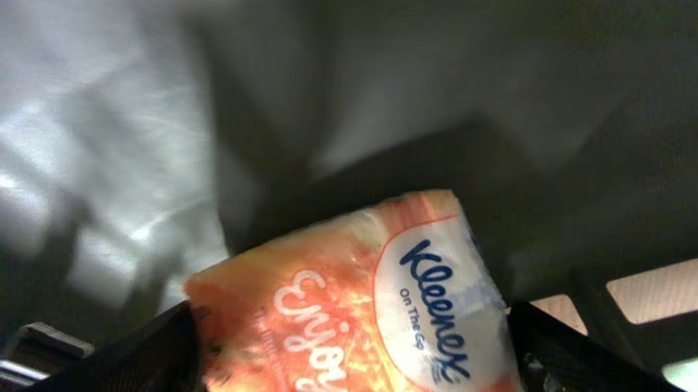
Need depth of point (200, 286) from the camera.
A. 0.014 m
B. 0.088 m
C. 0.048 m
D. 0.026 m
B.
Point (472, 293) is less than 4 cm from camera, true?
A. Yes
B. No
B.
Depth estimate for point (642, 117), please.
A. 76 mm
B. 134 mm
A.
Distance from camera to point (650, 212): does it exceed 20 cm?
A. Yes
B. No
B.
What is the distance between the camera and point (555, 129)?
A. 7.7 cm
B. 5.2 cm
A.
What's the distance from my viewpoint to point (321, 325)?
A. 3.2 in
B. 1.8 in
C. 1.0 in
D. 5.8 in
A.
